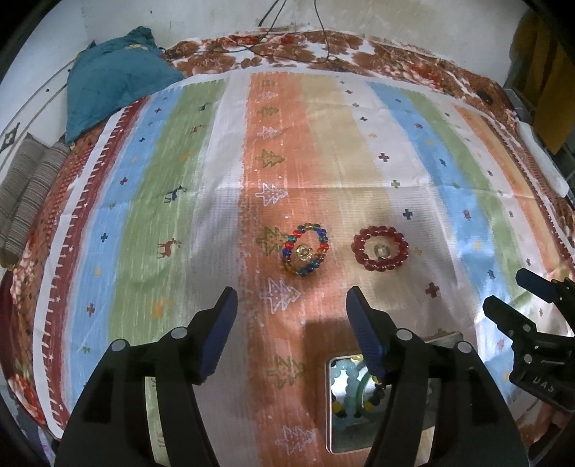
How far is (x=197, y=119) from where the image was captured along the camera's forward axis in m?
0.367

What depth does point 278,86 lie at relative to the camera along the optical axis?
42.6 centimetres

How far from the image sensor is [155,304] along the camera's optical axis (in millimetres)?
214

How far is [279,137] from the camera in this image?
1.121 feet

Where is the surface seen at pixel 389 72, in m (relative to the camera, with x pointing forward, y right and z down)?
(0.537, 0.332, -0.556)

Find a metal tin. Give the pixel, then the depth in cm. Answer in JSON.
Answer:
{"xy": [363, 402], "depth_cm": 17.6}

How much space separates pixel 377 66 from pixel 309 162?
576mm

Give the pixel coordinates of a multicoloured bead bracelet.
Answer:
(304, 249)

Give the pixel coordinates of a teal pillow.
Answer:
[115, 83]

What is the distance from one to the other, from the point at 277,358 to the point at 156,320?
143 mm

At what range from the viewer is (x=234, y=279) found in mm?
232

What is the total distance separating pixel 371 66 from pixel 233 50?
1.520 ft

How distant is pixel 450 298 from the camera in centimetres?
22.6

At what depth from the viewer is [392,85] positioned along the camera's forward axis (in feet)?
1.609

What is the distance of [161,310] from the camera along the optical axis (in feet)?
0.694

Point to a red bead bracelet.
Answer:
(380,248)

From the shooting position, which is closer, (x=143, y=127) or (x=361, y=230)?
(x=361, y=230)

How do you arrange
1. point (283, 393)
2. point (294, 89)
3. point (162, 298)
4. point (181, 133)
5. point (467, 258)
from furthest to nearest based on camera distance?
point (294, 89) > point (181, 133) > point (467, 258) > point (162, 298) > point (283, 393)

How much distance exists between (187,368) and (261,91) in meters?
0.514

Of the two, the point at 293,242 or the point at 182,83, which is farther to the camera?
the point at 182,83

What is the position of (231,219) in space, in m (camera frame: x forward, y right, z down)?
(0.269, -0.075, -0.022)
